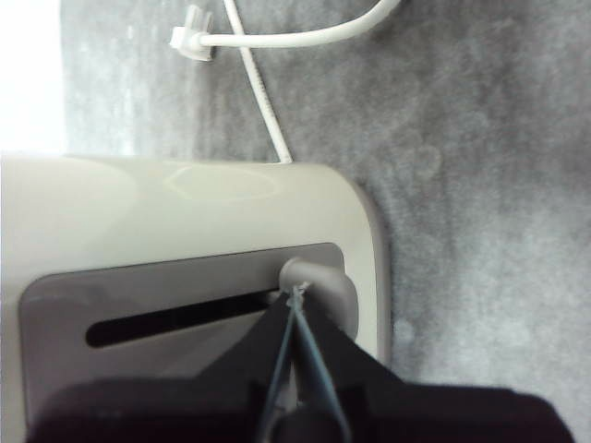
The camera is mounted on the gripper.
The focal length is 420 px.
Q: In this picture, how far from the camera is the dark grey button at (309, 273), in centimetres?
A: Around 14.8 centimetres.
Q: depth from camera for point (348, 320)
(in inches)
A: Estimated at 6.0 inches.
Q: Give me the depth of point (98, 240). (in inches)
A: Roughly 4.6 inches.
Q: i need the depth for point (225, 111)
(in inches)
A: Maybe 12.7 inches.
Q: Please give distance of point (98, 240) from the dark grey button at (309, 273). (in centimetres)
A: It's about 6.9 centimetres.
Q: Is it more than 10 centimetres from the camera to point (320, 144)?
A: yes
